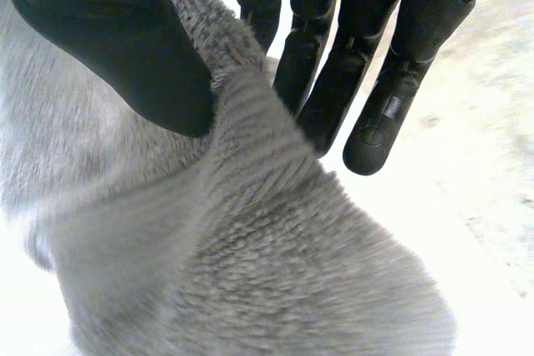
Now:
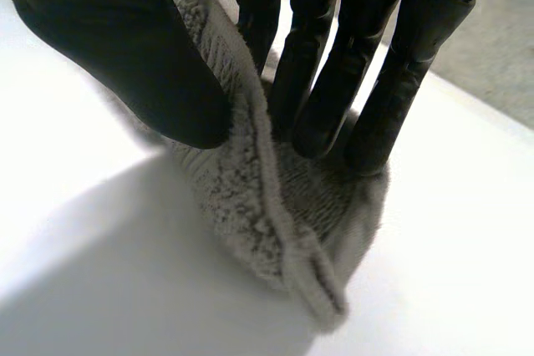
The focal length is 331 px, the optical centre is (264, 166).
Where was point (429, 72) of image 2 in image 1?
[417, 183]
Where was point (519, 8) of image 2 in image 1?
[511, 158]
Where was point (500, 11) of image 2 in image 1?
[494, 153]
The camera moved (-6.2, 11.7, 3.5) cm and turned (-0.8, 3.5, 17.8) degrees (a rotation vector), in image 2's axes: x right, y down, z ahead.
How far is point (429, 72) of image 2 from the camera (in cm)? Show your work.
Match in image 1: (417, 183)
Lens distortion: small
Without the rotation = (417, 183) rotated by (0.8, -3.5, -17.8) degrees = (391, 135)
Parallax in y = 135 - 72 = 63 px
Pixels from centre = 135 - 166 = -31 px
Depth = (focal length · move down - pixels from centre · move ahead) / parallax = (331 · 11.7 - (-31) · 3.5) / 63 = (3872.7 - (-108.5)) / 63 = 3981.2 / 63 = 63.2 cm
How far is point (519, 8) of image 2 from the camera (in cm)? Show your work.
Match in image 1: (511, 158)
Lens distortion: small
Without the rotation = (511, 158) rotated by (0.8, -3.5, -17.8) degrees = (467, 85)
Parallax in y = 85 - 8 = 77 px
Pixels from centre = 85 - 166 = -81 px
Depth = (focal length · move down - pixels from centre · move ahead) / parallax = (331 · 11.7 - (-81) · 3.5) / 77 = (3872.7 - (-283.5)) / 77 = 4156.2 / 77 = 54.0 cm
